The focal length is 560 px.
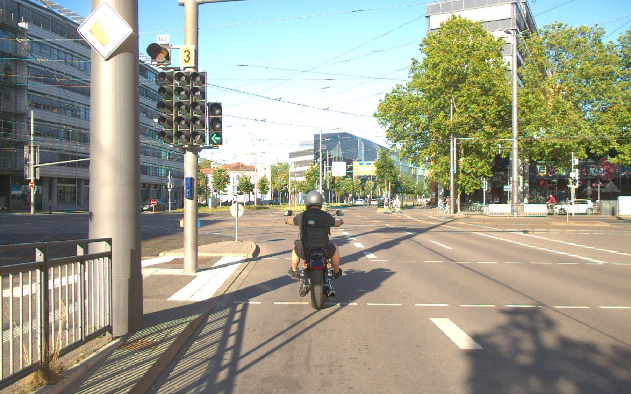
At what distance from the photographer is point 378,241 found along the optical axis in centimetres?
1950

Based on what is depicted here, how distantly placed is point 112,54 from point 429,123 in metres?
55.3

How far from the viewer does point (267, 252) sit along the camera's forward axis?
1549 cm

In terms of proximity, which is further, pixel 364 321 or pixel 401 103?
pixel 401 103

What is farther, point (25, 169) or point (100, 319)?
point (25, 169)

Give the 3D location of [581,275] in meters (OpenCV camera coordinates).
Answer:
(5.58, 1.57, 11.83)

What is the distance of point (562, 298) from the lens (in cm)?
898

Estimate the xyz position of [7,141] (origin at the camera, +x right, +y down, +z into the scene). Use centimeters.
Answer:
(-3605, -621, 6623)

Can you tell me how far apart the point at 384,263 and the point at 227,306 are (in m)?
6.17

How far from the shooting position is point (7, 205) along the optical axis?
6944 centimetres

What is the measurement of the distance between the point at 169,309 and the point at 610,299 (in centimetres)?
681

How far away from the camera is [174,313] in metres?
7.08

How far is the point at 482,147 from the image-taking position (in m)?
62.1

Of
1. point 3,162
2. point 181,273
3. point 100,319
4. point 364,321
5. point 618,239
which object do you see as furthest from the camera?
point 3,162

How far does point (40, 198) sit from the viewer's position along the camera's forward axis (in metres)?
73.3

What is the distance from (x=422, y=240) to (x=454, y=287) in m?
10.5

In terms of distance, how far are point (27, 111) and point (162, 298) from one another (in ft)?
229

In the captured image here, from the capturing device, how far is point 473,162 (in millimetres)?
62157

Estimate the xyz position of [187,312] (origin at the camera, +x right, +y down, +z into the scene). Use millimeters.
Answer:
(-1615, 1389, 7146)

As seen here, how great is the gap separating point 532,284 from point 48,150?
73.0 metres

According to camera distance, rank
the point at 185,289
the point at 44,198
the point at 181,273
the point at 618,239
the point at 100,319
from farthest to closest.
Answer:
the point at 44,198, the point at 618,239, the point at 181,273, the point at 185,289, the point at 100,319

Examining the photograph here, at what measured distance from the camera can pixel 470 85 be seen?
6422cm
